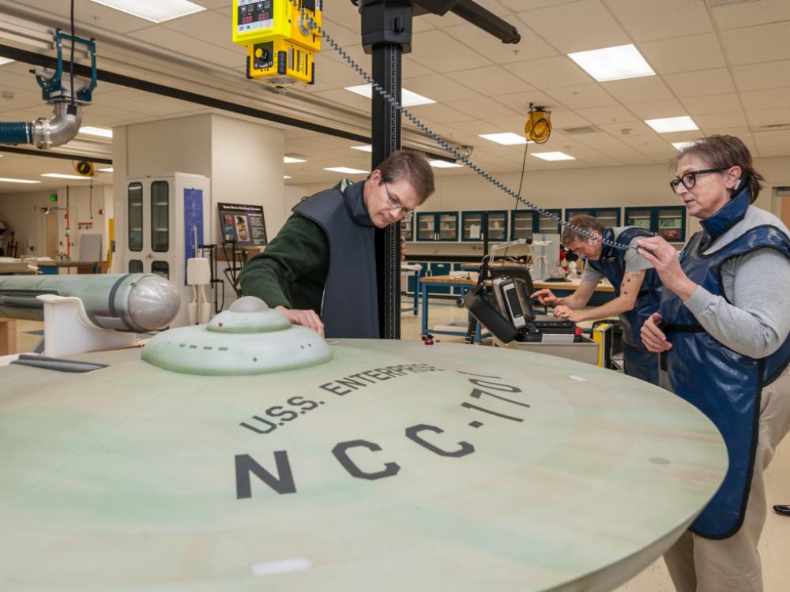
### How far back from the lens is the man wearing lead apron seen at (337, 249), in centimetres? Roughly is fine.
300 centimetres

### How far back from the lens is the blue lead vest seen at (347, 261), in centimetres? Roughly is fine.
302 centimetres

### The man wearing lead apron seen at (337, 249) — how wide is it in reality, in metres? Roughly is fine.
0.41 metres

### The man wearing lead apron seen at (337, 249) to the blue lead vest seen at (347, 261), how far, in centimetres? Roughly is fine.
6 centimetres

